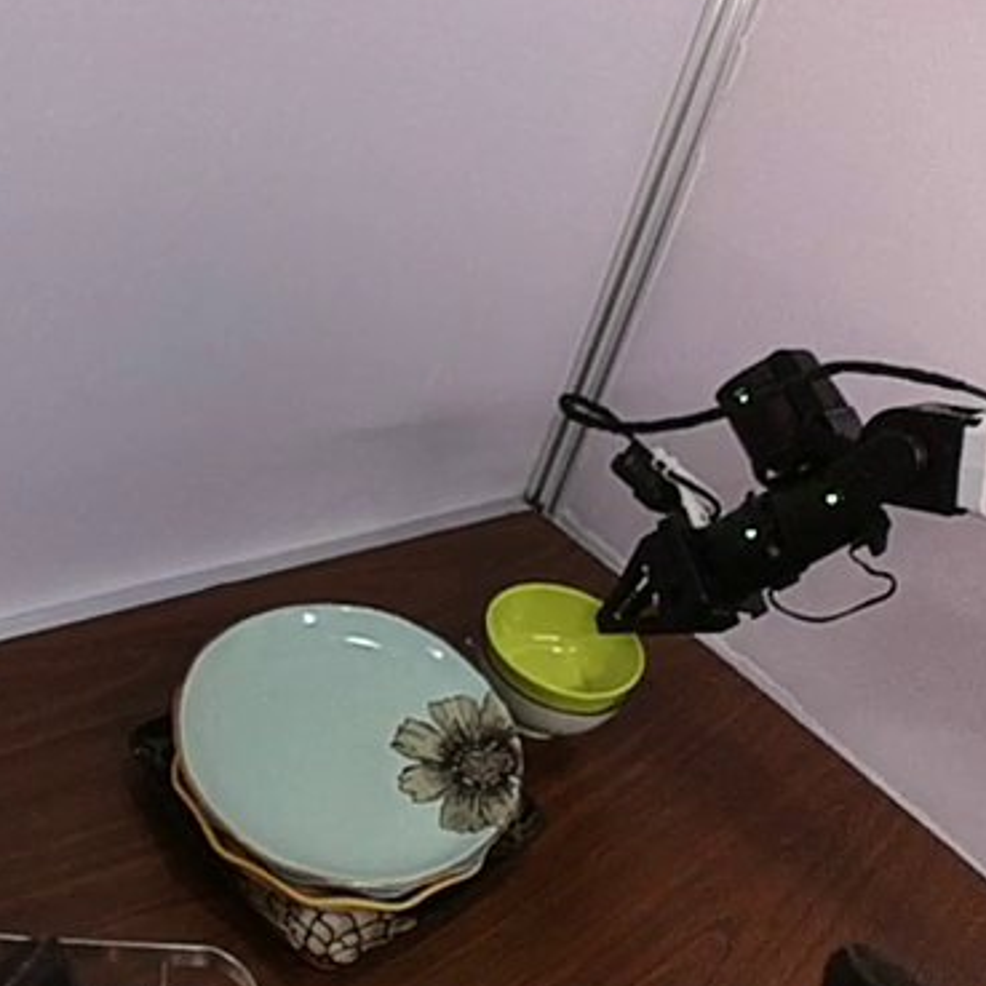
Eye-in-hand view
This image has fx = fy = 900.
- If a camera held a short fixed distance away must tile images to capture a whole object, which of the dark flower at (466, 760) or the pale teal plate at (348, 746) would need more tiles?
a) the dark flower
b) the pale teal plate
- b) the pale teal plate
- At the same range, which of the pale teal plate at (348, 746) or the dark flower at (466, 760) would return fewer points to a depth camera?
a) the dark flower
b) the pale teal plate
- a) the dark flower
